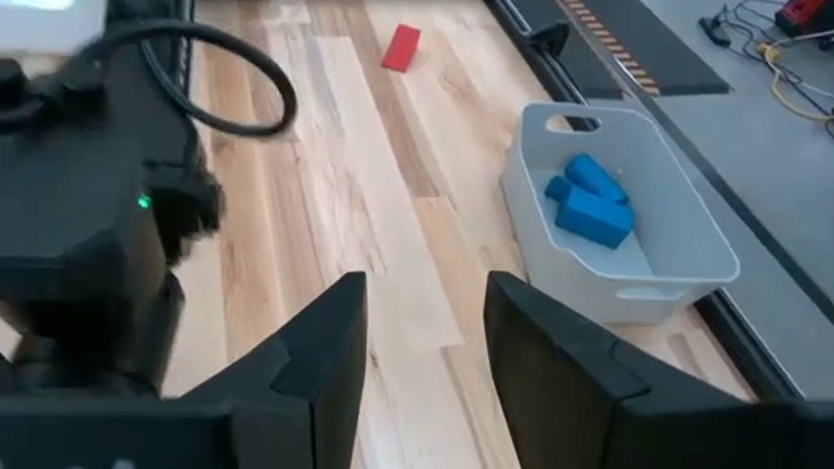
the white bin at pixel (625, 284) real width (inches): 6.5
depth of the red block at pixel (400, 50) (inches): 24.7
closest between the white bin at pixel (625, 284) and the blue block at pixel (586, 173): white bin
